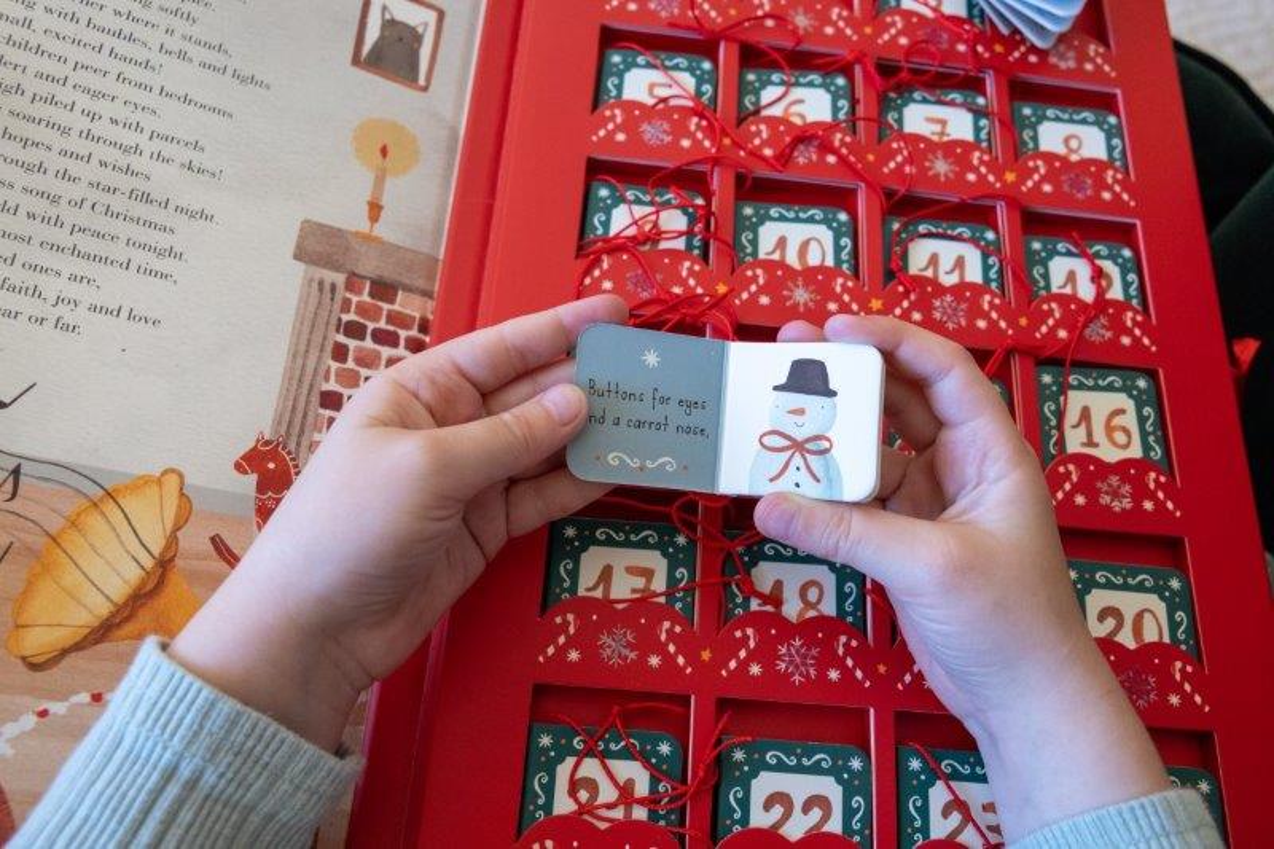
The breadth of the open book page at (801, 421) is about 4 centimeters.
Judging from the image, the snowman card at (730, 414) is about 8 centimeters long.
